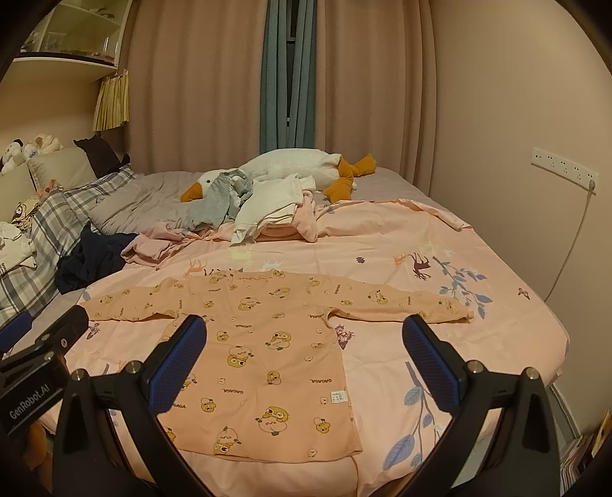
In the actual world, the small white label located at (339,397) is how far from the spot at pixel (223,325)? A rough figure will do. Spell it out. Eleven inches.
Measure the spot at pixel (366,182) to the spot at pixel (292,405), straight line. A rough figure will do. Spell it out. Forty-six inches.
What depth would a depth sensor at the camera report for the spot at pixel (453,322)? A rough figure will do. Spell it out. Seventeen inches.
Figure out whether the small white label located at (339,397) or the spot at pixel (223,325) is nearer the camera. The small white label located at (339,397).
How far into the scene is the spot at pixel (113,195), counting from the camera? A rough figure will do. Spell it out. Thirty-two inches.
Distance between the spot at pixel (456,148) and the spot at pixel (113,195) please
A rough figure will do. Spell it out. Eighty inches.
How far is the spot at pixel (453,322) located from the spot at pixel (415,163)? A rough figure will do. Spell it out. Fifty-eight inches.
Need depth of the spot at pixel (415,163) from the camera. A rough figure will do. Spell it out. Sixty-two inches.
